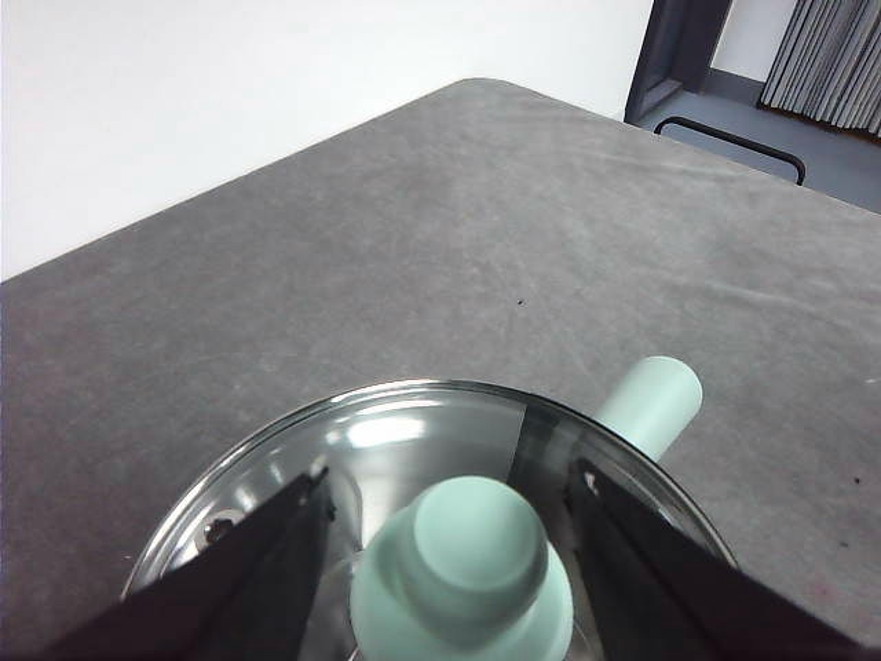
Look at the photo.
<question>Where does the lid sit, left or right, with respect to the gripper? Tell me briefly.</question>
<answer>Left!</answer>
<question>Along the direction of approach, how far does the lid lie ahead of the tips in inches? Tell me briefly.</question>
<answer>About 3.2 in.</answer>
